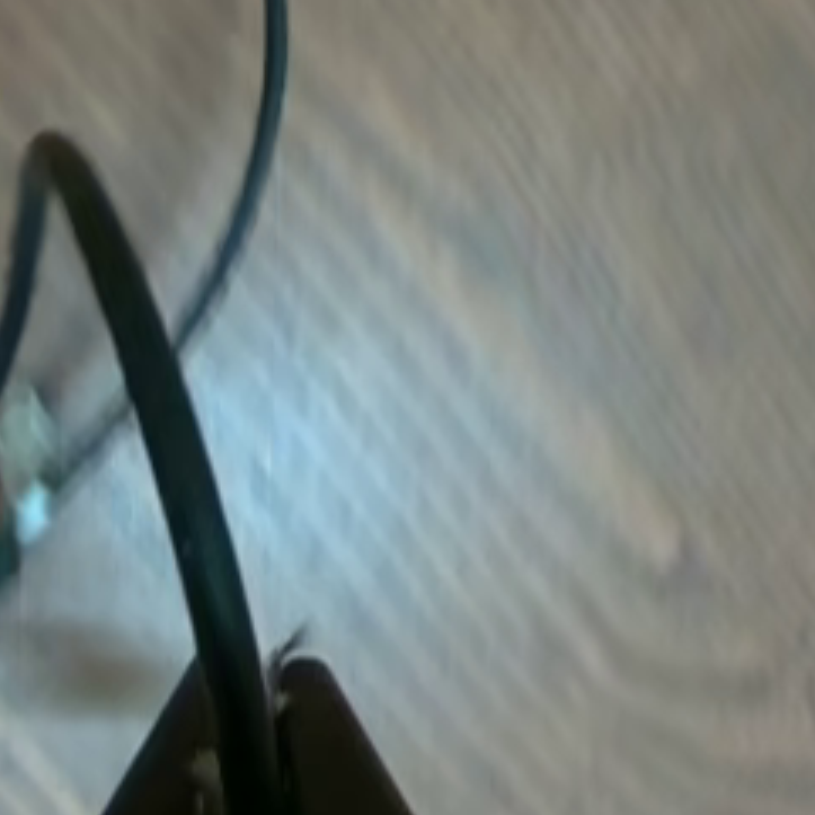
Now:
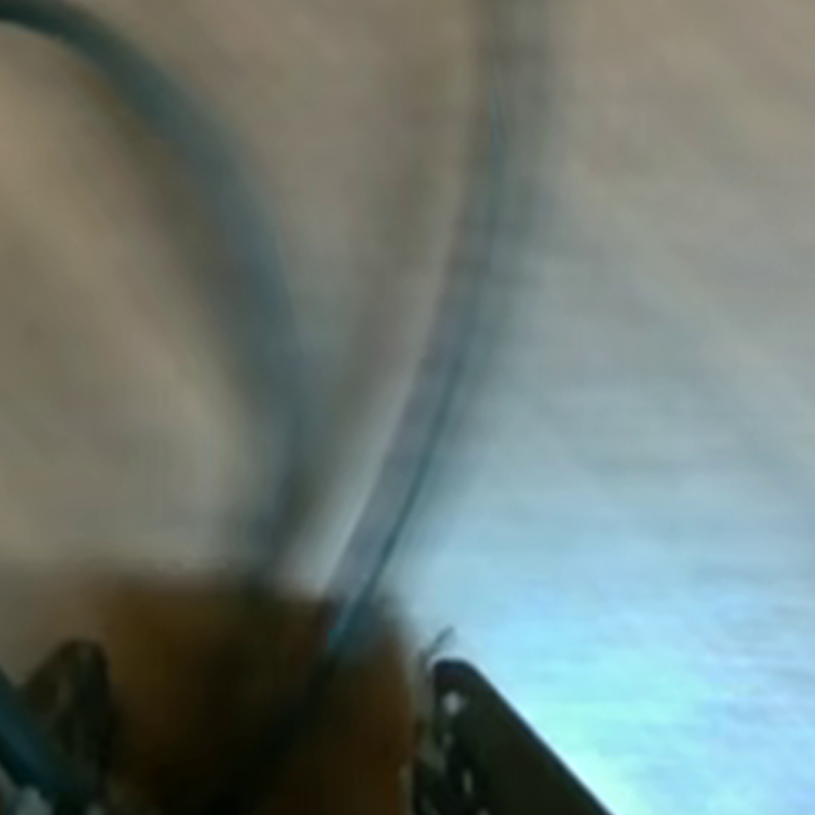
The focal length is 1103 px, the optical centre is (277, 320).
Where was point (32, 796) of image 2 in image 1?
on the gripper
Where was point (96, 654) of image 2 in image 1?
on the gripper
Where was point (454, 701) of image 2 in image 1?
on the gripper
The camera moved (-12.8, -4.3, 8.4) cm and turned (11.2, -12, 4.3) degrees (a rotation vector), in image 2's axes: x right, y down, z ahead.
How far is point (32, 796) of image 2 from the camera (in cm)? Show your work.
Same point in image 1: it moves with the camera, so can't triangulate
Estimated depth: about 6.9 cm
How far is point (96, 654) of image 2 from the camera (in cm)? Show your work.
Same point in image 1: it moves with the camera, so can't triangulate
Estimated depth: about 9.1 cm
